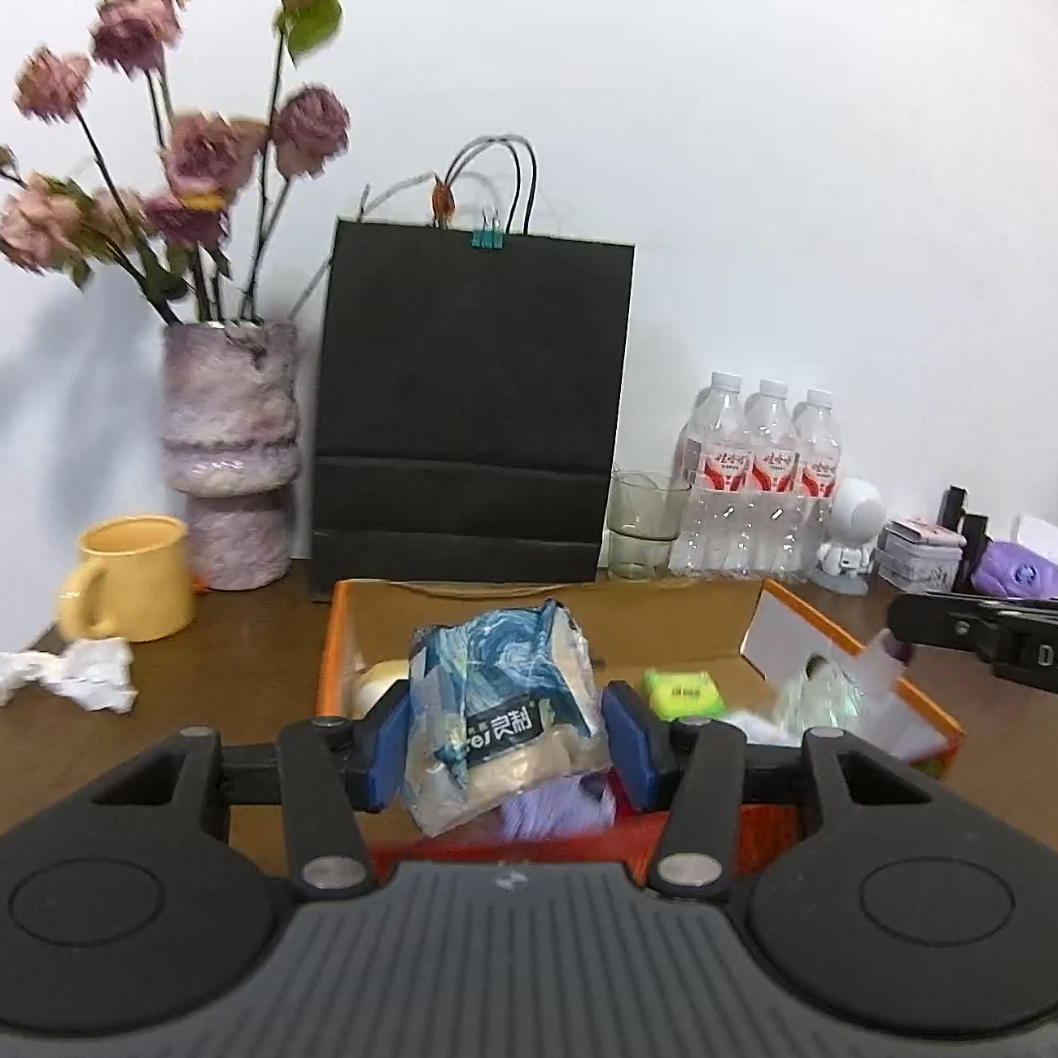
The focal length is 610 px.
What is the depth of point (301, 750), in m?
0.09
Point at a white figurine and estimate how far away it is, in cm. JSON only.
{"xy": [851, 530], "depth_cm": 63.7}
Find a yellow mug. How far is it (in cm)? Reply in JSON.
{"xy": [131, 579], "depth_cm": 39.2}
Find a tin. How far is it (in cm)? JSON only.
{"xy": [920, 554], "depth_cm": 65.5}
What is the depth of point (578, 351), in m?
0.48
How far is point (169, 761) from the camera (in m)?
0.08
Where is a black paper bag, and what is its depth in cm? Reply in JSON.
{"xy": [473, 408], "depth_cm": 49.3}
